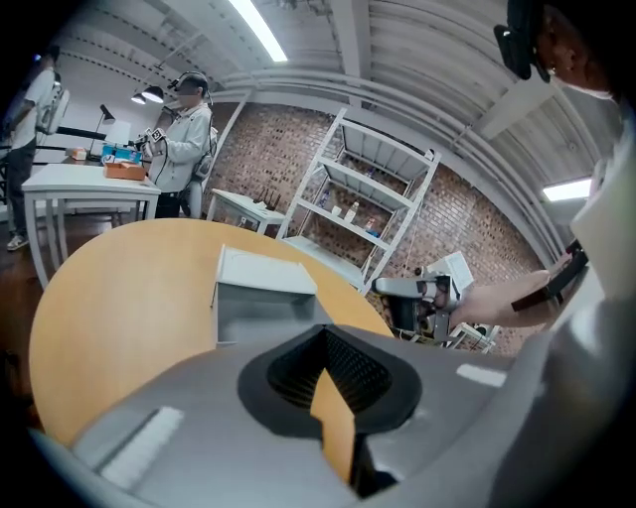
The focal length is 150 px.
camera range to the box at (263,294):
35.3cm
